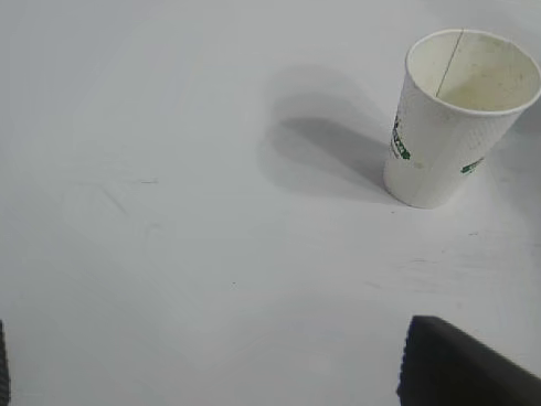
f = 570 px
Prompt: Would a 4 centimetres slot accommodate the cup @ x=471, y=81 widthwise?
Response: Nope

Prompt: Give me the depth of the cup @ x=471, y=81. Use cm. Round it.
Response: 43 centimetres

